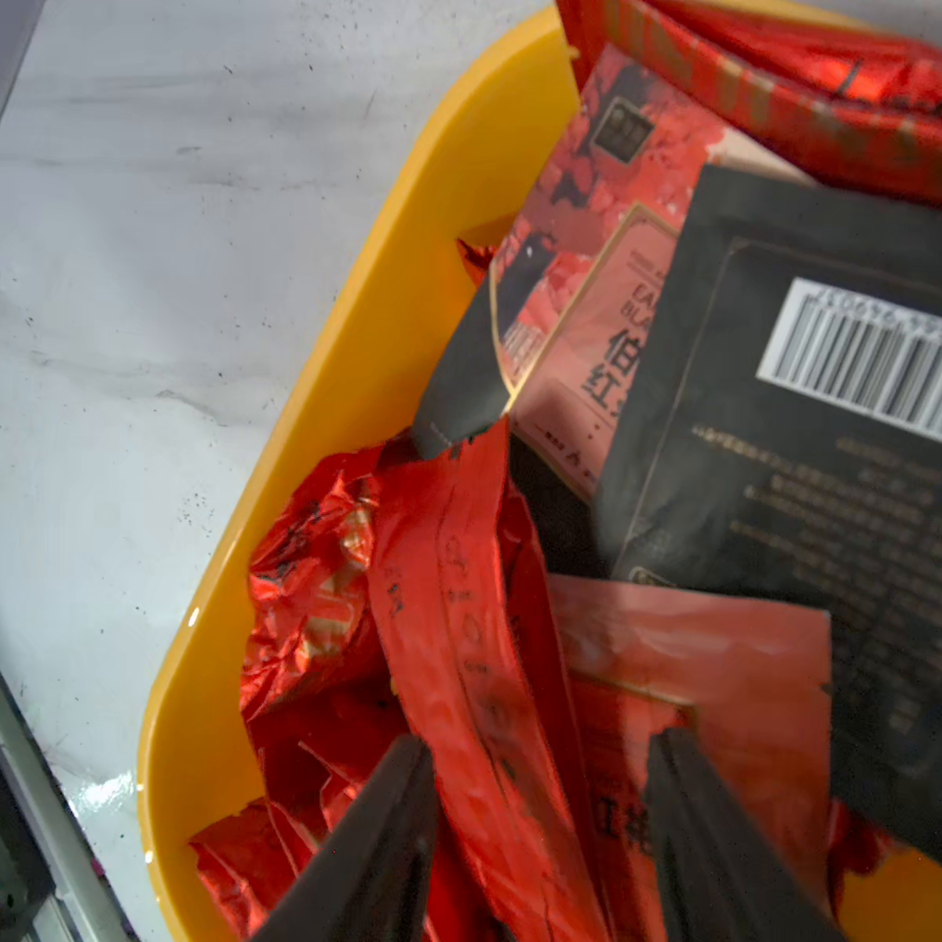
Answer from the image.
Along the gripper's pointing direction, how far is the fingertip plane from the barcode at <906, 379>? Reply in plain English. -> Roughly 1.6 cm.
Along the gripper's pointing direction, how far is the fingertip plane from the red sachet at <470, 621>? Reply in plain English. -> Roughly 1.2 cm.
The barcode at <906, 379>: left or right of the hand? Reply in plain English. -> Going by the photo, right.
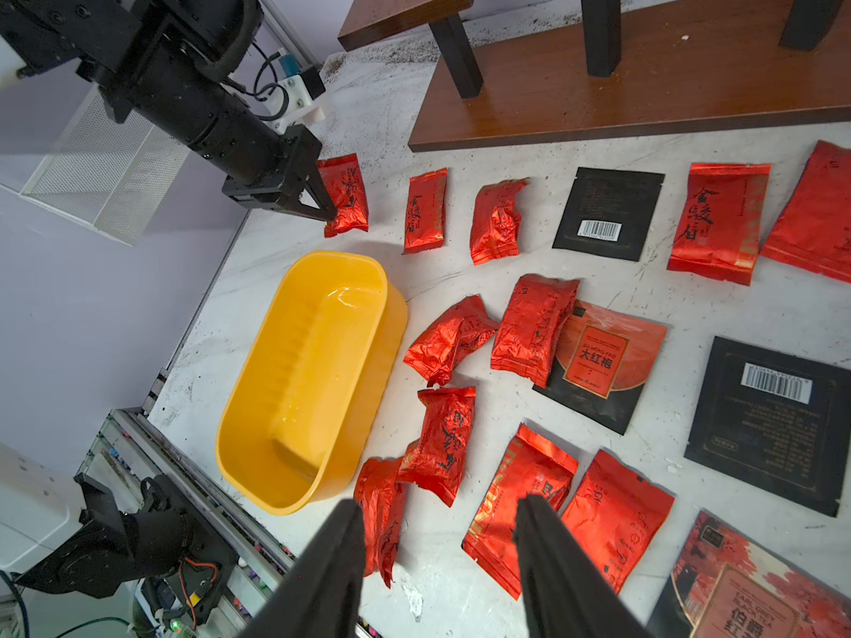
Along the gripper's pointing direction, how far is the fingertip plane from the glossy yellow plastic tray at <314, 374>? Reply in plain English. -> Roughly 30.0 cm.
The glossy yellow plastic tray: left or right of the hand? Reply in plain English. -> Going by the photo, left.
